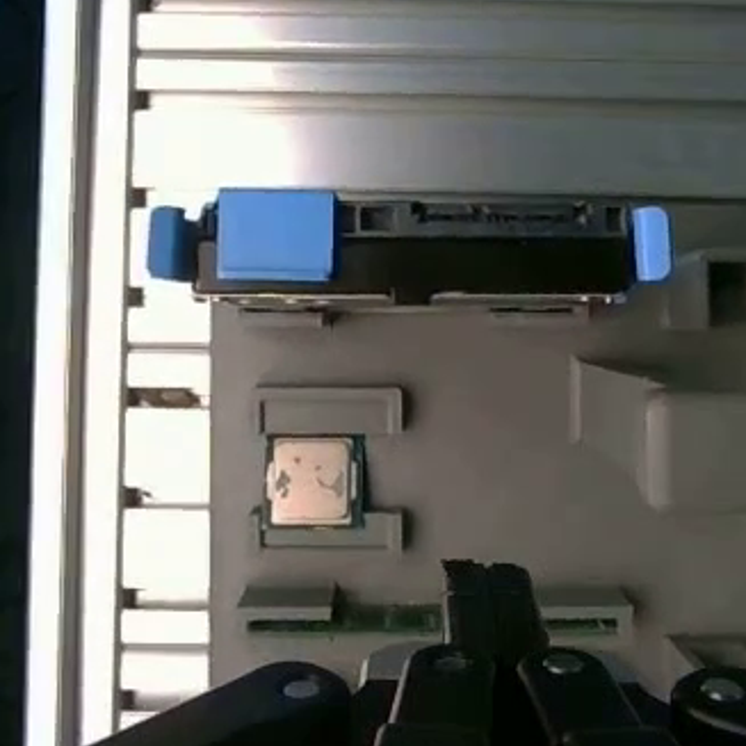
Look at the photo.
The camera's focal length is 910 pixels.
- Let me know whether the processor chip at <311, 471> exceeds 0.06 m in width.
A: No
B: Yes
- A
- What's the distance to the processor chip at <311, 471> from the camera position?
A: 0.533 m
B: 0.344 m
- B
